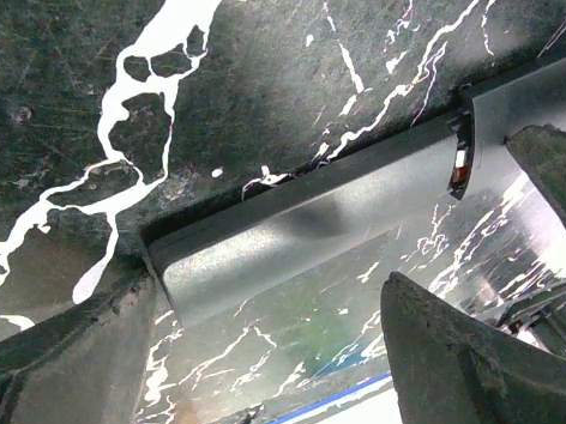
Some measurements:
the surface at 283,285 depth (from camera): 20.1 centimetres.
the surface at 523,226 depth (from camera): 30.0 centimetres.
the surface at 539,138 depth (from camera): 15.0 centimetres.
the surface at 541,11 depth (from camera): 14.4 centimetres.
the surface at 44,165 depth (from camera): 10.1 centimetres.
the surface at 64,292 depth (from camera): 13.6 centimetres.
